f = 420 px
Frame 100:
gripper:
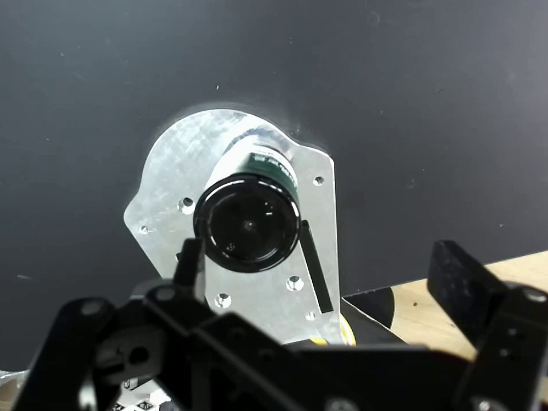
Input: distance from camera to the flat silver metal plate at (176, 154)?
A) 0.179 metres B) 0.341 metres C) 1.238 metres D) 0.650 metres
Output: B
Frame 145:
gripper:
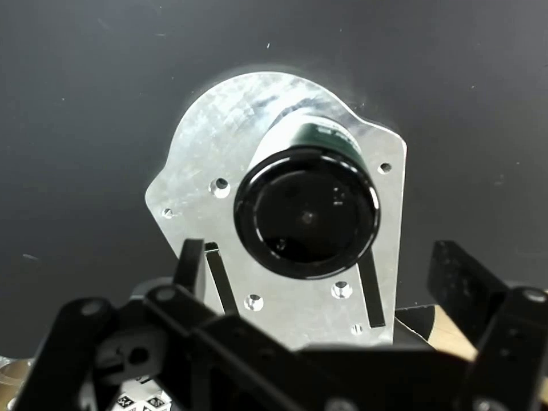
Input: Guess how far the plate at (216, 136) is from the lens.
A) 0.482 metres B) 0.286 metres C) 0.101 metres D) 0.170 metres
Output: B
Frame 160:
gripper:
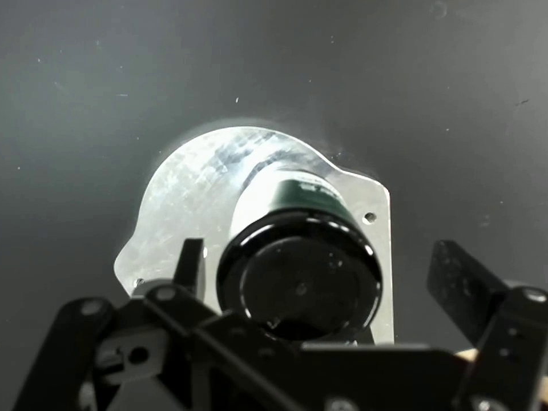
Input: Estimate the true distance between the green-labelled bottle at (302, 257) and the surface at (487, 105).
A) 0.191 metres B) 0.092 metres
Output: A
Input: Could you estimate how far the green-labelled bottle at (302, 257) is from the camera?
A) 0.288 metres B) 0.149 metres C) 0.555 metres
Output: B
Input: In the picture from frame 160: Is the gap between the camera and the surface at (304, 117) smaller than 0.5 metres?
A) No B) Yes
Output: B
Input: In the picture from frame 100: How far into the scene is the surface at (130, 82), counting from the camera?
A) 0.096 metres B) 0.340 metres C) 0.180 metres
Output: B
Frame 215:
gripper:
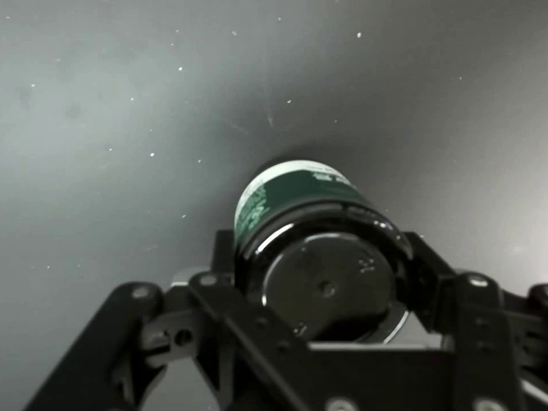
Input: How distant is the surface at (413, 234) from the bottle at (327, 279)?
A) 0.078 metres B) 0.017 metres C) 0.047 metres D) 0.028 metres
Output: C
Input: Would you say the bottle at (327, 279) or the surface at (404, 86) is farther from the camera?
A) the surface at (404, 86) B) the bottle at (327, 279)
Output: A
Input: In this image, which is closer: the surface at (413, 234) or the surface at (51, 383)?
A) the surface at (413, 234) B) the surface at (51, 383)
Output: B
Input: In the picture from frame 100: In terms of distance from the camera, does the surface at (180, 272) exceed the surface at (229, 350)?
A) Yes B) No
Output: A
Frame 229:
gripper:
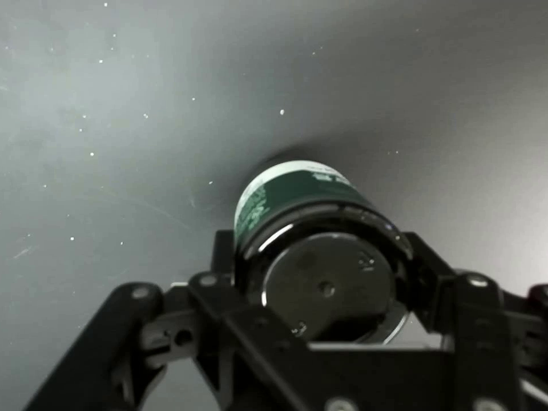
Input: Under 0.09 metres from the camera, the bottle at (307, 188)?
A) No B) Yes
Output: A
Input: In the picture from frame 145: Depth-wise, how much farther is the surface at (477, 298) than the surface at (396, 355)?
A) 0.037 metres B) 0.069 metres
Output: A
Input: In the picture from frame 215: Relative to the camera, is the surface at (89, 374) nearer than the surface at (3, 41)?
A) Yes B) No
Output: A
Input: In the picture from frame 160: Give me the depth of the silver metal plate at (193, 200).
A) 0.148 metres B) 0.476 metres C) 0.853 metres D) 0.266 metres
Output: D
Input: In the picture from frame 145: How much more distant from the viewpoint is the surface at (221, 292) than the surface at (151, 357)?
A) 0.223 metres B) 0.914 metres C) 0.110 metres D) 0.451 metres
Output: A
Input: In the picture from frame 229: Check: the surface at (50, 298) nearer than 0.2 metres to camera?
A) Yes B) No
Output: B
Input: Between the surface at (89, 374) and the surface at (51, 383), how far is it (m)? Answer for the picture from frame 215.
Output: 0.007 metres
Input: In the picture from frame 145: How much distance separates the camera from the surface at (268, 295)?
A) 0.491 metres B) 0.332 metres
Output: B
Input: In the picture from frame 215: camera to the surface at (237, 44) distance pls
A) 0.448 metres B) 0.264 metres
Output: B
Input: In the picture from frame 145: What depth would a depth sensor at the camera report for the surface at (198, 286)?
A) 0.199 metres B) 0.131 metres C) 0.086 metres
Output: B
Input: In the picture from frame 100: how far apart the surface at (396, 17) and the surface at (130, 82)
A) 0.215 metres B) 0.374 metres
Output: A
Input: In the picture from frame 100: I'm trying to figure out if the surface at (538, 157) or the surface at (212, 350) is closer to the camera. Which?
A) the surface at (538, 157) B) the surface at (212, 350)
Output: B
